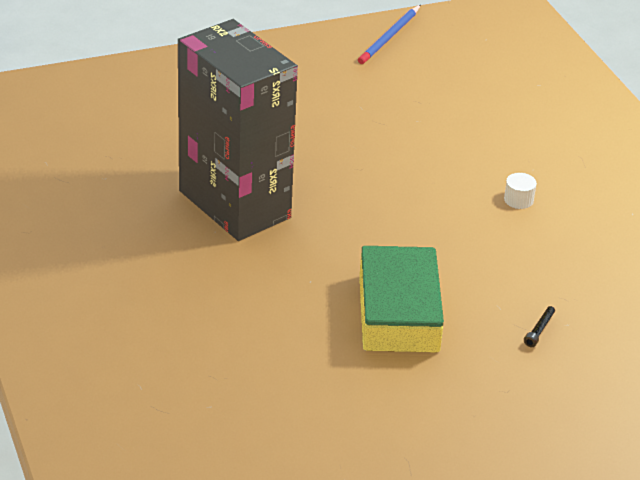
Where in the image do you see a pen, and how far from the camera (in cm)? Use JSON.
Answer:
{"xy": [388, 35], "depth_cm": 180.6}

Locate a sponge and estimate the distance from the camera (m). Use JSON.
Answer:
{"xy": [400, 299], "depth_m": 1.419}

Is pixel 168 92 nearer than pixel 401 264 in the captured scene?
No

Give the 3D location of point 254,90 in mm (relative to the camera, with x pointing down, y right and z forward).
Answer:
(-129, -56, 1435)

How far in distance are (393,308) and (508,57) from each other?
48.4 centimetres

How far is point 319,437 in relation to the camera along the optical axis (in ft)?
4.385

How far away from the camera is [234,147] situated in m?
1.468

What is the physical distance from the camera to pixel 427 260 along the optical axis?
1.462 m

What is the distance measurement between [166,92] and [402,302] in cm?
42.7

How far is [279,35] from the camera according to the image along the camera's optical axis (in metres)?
1.811

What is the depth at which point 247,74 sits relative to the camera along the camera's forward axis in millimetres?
1437

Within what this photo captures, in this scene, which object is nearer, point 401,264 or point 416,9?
point 401,264

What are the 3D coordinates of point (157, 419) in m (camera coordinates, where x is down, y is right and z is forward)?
(0.145, -0.131, 1.344)

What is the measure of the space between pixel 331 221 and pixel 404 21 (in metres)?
0.362

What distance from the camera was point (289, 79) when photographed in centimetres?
145.6

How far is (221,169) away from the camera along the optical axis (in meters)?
1.502

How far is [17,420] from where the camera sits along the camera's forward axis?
1.336 meters

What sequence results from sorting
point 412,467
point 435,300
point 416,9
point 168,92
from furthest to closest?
point 416,9 → point 168,92 → point 435,300 → point 412,467

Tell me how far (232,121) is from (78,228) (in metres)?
0.189
